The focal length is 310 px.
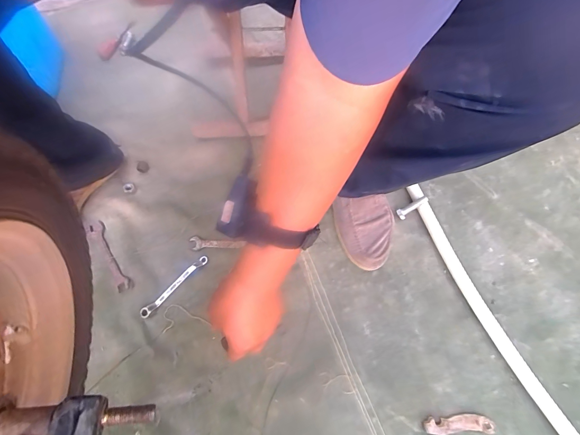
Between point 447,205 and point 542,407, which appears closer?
point 542,407

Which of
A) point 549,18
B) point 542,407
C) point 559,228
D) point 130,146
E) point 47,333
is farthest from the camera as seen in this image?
point 130,146

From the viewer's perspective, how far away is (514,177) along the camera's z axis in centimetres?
60.3

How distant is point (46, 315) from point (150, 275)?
0.242 metres

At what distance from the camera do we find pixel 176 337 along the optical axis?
19.59 inches

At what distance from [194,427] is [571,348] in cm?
58.5

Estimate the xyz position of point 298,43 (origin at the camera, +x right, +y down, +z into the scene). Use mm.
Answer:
(7, -128, 233)

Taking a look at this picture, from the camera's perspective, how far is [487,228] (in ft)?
1.849

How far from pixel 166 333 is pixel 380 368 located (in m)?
0.344

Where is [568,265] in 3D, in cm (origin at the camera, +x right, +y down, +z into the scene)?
(47.0, 8.2, 52.2)

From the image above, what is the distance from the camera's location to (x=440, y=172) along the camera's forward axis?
34.6 centimetres

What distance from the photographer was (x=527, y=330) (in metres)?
0.481

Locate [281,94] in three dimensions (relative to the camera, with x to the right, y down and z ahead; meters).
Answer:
(-0.007, -0.101, 0.259)

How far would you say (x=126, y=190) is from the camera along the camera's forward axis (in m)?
0.602

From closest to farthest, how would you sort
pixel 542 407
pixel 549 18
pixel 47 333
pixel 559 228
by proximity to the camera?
1. pixel 549 18
2. pixel 47 333
3. pixel 542 407
4. pixel 559 228

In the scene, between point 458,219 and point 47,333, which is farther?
point 458,219

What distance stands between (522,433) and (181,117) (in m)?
0.815

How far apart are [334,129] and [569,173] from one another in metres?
0.618

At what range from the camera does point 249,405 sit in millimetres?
459

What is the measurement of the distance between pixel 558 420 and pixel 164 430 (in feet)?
1.823

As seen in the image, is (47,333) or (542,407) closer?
(47,333)

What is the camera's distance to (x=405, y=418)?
44.2 cm

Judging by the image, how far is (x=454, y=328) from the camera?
1.612 feet
